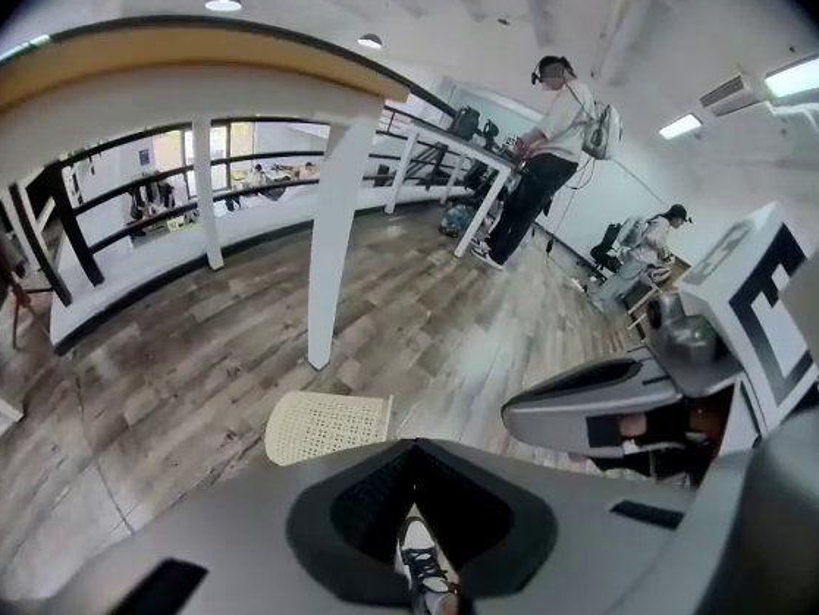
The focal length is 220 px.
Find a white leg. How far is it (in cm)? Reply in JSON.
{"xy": [333, 241], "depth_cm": 38.5}
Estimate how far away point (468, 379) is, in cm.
89.9
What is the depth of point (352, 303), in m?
0.936
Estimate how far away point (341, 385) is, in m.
0.690
